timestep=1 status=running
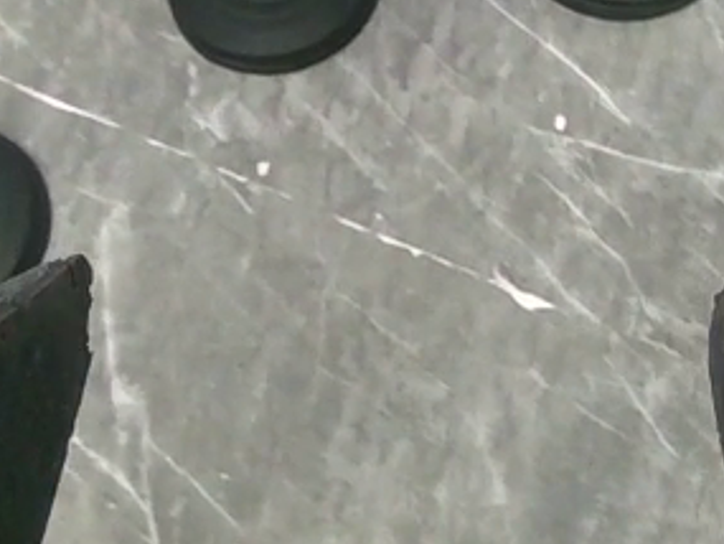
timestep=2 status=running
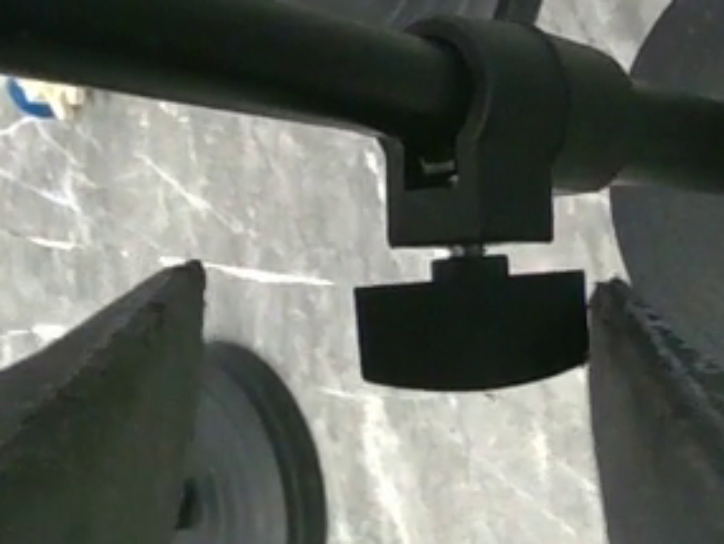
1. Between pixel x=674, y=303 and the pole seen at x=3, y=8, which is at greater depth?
pixel x=674, y=303
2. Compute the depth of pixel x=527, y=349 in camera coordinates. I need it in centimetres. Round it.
13 cm
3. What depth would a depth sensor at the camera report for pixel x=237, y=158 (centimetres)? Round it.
41 cm
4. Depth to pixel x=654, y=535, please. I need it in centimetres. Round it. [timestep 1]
46 cm
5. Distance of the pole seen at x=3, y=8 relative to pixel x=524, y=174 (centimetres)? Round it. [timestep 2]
7 cm
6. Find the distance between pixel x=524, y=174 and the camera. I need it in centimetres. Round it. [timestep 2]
13 cm
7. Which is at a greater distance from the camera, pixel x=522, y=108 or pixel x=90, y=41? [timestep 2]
pixel x=522, y=108
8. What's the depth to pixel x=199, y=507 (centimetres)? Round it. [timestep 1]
49 cm
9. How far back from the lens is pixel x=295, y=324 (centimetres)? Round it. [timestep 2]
39 cm
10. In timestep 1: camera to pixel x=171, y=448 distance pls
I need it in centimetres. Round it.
50 cm
